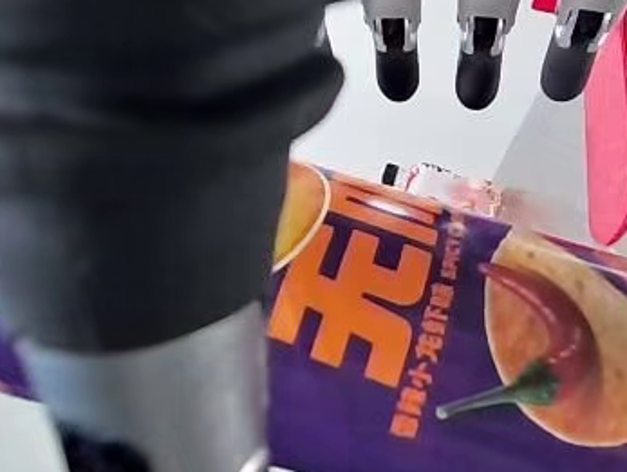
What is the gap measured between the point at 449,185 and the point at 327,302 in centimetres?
62.8

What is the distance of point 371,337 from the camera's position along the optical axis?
0.100 meters

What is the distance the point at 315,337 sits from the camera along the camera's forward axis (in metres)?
0.101

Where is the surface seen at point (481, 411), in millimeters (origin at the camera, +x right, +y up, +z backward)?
(30, -31, -98)

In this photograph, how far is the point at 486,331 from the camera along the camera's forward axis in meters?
0.100

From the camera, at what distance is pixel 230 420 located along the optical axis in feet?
0.244

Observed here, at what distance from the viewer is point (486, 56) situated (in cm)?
15.7

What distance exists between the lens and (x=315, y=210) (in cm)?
10.9

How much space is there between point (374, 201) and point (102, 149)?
0.231ft

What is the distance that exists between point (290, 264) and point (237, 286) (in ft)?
0.124

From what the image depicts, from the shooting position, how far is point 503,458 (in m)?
0.099

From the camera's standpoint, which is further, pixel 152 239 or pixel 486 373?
pixel 486 373

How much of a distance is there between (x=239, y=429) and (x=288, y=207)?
0.149 feet

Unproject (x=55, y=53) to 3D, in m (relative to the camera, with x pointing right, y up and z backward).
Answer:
(-0.021, 0.015, -0.047)

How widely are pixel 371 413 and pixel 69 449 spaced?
4.8 centimetres

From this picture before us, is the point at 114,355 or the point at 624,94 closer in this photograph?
the point at 114,355

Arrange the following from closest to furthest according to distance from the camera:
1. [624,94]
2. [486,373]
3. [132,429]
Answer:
[132,429], [486,373], [624,94]

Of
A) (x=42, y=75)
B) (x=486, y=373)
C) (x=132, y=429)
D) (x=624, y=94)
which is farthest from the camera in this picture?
(x=624, y=94)

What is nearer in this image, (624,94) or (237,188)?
(237,188)

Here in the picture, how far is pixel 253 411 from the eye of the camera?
0.078 meters

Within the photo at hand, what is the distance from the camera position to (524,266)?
10.7cm

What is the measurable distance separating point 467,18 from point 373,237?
0.081m

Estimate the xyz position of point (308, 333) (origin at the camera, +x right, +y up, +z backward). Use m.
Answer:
(-0.001, -0.017, -0.101)
